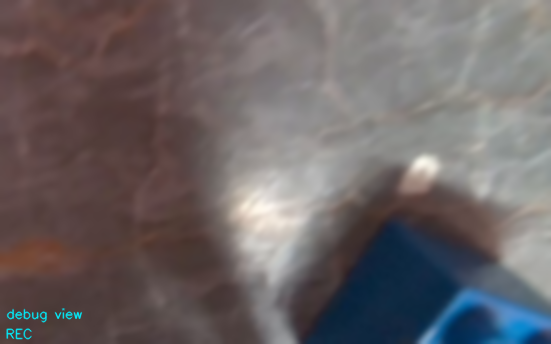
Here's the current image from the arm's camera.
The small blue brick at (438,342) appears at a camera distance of 3.3 inches.
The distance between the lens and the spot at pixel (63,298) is 2.9 inches.
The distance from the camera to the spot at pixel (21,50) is 2.2 inches.
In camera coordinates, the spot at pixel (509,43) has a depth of 3.4 inches.
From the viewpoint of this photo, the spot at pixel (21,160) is 2.4 inches away.
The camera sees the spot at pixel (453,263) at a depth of 3.5 inches.
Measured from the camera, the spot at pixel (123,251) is 3.0 inches away.
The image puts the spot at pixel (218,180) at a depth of 3.0 inches.
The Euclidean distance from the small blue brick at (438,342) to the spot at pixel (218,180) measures 1.6 inches.
